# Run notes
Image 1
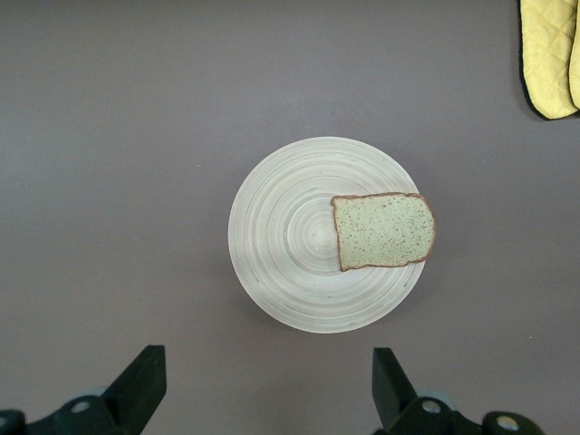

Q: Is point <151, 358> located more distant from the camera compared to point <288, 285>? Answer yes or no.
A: no
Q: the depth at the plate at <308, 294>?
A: 53.5 centimetres
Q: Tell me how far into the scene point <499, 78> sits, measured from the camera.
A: 51.4 centimetres
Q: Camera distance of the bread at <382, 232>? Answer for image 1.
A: 48.7 centimetres
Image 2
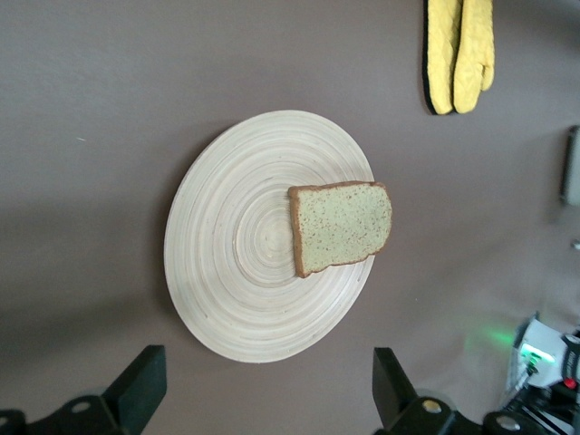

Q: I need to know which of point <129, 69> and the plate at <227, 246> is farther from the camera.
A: the plate at <227, 246>
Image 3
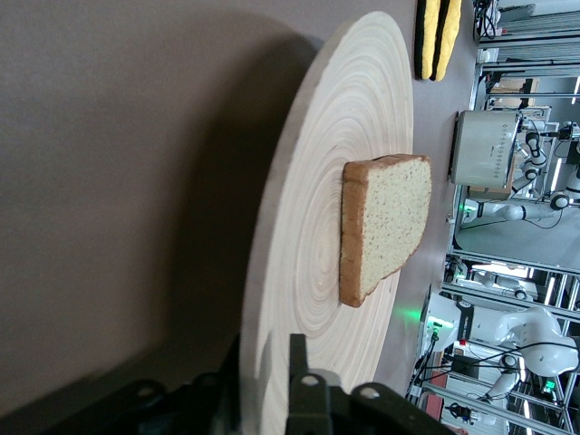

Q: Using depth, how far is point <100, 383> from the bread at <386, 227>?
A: 21.9 centimetres
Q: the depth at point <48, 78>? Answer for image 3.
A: 9.0 centimetres
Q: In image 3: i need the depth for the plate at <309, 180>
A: 18.5 centimetres
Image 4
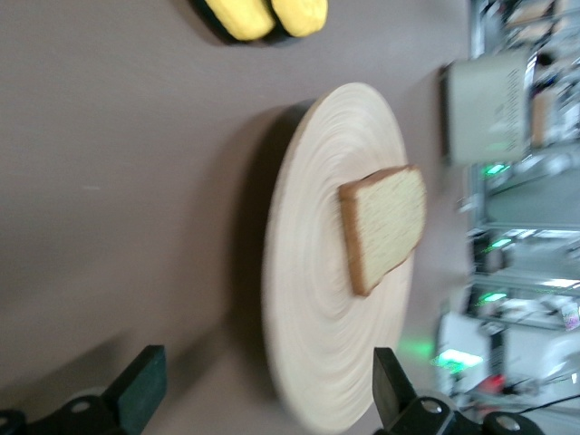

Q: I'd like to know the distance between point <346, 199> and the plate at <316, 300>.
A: 9.0 centimetres
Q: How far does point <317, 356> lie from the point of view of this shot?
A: 27.9 centimetres
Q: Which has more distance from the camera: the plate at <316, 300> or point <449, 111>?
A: point <449, 111>
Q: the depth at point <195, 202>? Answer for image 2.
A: 34.1 centimetres
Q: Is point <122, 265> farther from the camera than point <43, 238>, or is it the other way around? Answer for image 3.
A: point <122, 265>
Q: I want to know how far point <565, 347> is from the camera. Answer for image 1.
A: 55.9 centimetres
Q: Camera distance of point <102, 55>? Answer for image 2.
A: 29.4 centimetres
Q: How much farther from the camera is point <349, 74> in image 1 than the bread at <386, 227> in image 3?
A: 24.5 centimetres
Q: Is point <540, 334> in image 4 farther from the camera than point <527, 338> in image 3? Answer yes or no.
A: no
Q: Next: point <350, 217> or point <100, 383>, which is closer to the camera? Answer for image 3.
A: point <100, 383>
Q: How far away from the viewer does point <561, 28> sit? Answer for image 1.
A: 48.5 centimetres
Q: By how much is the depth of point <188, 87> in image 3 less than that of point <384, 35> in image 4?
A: 33.5 centimetres
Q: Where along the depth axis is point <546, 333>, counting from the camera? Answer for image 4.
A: 80.9 centimetres
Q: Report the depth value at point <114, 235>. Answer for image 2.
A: 32.5 centimetres
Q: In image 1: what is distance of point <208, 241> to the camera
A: 56.8 centimetres
